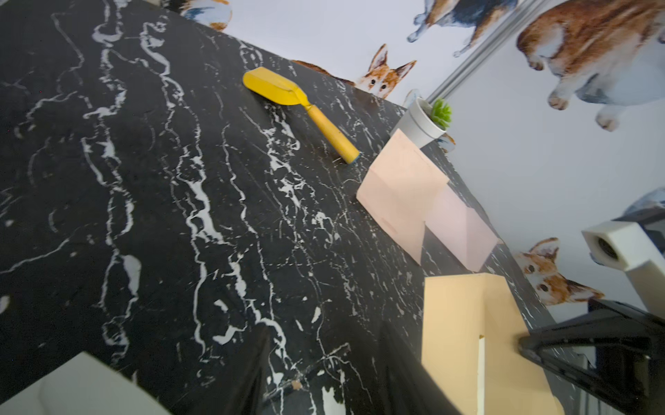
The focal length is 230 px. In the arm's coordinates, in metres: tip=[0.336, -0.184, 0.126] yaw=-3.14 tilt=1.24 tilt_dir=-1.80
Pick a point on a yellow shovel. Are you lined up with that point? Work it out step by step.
Yellow shovel: at (268, 84)
Spot straight below the gripper: (239, 368)
Offset right in the image ≈ -0.042 m, ignoring height (the point only appears right of the landing spot because of the viewpoint)
Offset up in the image ≈ 0.306 m
Image right, in the arm's axes = (cos(yaw), sin(yaw)) = (cos(-3.14), sin(-3.14)) = (-1.000, -0.002)
Image up, in the arm's axes = (-sin(yaw), cos(yaw)) = (0.002, -1.000)
Move = offset right × image right + offset up × image up = -0.042 × (-1.000, -0.002) + 0.306 × (0.002, -1.000) = (0.043, -0.306) m
Target = tip + move = (0.336, -0.184) + (0.043, -0.306) = (0.379, -0.490) m
Length of the move = √(0.043² + (-0.306)²) = 0.309 m
Lined up (within 0.02 m)? 0.309 ≥ 0.02, so no
